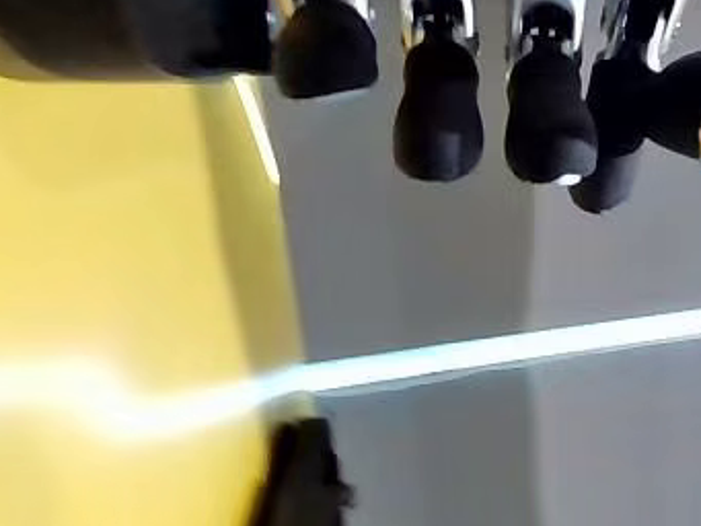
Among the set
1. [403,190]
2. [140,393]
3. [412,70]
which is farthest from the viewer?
[403,190]

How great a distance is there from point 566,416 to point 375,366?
10.94 inches

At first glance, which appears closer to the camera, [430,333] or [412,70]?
[412,70]

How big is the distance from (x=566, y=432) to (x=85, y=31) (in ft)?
2.795

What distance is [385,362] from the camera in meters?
0.835

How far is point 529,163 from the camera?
11.1 centimetres

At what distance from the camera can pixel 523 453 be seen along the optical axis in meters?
0.882

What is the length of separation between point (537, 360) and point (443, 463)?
0.189 m

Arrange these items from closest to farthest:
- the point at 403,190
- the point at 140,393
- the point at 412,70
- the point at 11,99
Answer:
the point at 412,70, the point at 11,99, the point at 140,393, the point at 403,190

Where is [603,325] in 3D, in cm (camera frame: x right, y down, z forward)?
(34.5, 8.7, 84.1)

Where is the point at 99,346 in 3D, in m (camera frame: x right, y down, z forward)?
(-0.072, 0.024, 0.212)

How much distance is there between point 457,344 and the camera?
0.833m

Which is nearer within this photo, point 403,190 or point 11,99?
point 11,99

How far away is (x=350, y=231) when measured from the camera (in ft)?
2.561

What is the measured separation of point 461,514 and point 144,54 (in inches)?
34.01

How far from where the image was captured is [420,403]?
855 mm

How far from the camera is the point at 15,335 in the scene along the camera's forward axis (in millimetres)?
169

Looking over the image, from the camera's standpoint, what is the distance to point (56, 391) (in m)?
0.186

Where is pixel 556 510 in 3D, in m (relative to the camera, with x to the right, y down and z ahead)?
(0.296, 0.357, 0.910)

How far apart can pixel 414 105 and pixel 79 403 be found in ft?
0.433

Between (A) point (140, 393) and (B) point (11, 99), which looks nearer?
(B) point (11, 99)

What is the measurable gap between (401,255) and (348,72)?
26.13 inches

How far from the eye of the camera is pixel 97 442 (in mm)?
207
